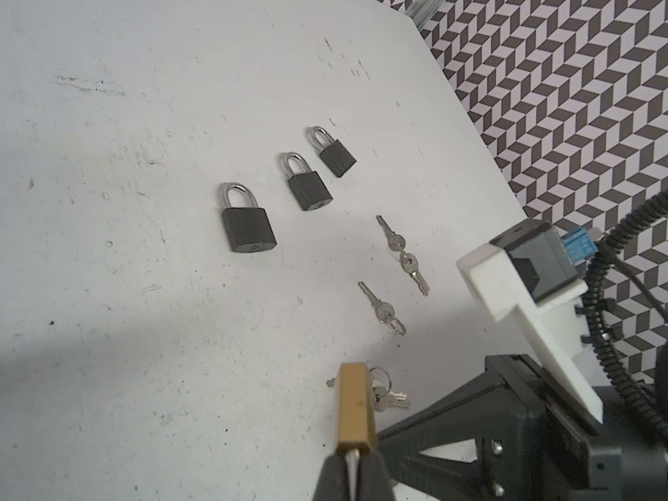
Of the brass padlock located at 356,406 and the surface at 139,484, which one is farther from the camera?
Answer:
the surface at 139,484
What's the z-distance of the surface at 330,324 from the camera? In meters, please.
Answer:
0.296m
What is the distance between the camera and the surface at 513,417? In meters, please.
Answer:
0.187m
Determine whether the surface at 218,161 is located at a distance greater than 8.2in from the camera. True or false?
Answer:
true
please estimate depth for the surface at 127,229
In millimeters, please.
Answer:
239mm
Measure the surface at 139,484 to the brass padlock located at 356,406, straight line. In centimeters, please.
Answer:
14.0cm
